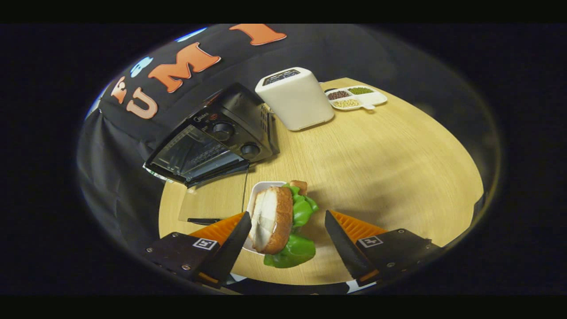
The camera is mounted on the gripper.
Find the distance between the round wooden table @ [376, 168] and the camera. Report lengths in cm. No need to be exact.
20
Which lies at a shorter distance from the camera: the white box-shaped appliance @ [296, 98] or the divided snack tray @ [356, 97]?
white box-shaped appliance
What's the distance from my viewpoint to the toaster oven @ [212, 137]? Report lengths in cm. No need to be exact.
21
Tell me the distance from the viewpoint to the spot at pixel [189, 85]. Report lengths in cm. No need to be exact.
51
which is deeper the spot at pixel [208, 122] or the spot at pixel [206, 72]
spot at pixel [206, 72]
Is the separation between the spot at pixel [217, 131] and the camera under 9.2 centimeters?
no
How far does the spot at pixel [191, 230] lie from the point of view of this shot? Report lengths in cm. No need to be exact.
31
Determine whether the spot at pixel [280, 100] is positioned at a distance of less than 10 centimeters from the camera.
no
